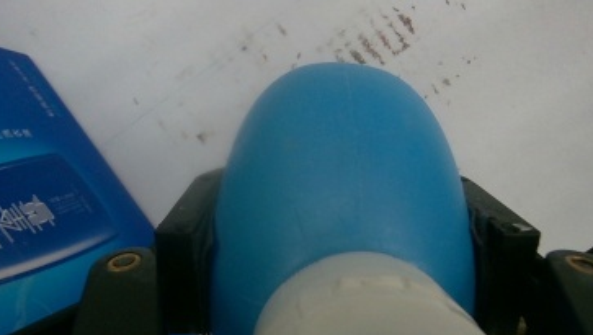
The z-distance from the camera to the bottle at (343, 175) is 7.8 cm.
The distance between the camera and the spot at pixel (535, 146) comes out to 28.3 cm.
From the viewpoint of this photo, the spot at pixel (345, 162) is 8.0 cm away.
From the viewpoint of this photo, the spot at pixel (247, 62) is 27.2 cm away.
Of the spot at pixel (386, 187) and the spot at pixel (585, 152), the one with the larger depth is the spot at pixel (585, 152).
